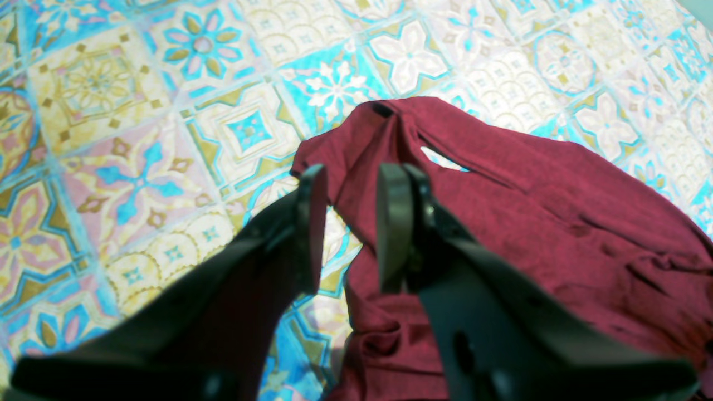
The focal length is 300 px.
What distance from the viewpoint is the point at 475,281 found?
0.228 ft

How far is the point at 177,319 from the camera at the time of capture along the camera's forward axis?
55 millimetres

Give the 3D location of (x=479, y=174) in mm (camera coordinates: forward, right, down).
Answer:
(287, 112, -27)

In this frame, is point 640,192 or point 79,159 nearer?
point 79,159

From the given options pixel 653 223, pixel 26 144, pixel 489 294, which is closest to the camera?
pixel 489 294

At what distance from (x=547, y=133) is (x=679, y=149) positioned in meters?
0.192

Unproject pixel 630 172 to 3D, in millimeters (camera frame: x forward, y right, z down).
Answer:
(336, 301, -34)

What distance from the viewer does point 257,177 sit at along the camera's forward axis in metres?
0.246

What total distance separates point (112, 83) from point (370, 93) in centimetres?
21.5

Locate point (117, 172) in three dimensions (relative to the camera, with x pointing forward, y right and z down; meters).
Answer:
(0.226, -0.184, -0.023)

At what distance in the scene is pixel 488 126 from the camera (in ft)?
0.970

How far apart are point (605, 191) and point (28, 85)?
52.1 cm

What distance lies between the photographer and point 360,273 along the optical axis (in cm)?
24.2

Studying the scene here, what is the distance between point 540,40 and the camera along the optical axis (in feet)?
1.165

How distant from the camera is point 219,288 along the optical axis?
0.064m

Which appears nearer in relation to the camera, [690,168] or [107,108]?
[107,108]

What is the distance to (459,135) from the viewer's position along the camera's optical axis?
290 mm

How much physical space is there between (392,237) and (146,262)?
208mm

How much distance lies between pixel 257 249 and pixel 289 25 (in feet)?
0.921

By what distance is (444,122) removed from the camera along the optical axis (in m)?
0.290

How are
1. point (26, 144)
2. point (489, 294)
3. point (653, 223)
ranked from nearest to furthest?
point (489, 294) → point (26, 144) → point (653, 223)

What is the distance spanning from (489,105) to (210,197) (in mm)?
283
